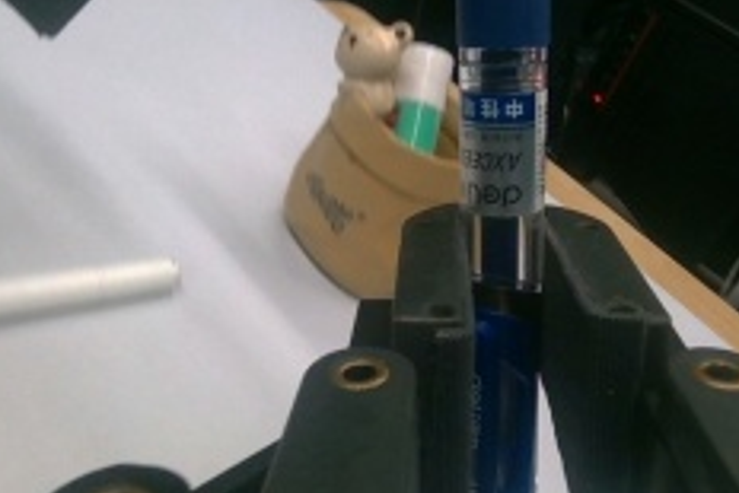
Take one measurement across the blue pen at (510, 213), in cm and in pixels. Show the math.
Real size ~ 1.0 cm
Endpoints: (466, 213), (543, 213)
Apparent size = 543 - 466 = 77 px
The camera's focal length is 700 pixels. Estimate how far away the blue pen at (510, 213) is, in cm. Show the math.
Depth = focal length * real size / apparent size = 700 * 1.0 / 77 = 9.1 cm
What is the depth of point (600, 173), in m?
2.182
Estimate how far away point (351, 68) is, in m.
0.279
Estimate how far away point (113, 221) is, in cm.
27.8
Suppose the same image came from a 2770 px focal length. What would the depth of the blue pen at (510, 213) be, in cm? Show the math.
Depth = focal length * real size / apparent size = 2770 * 1.0 / 77 = 36.0 cm
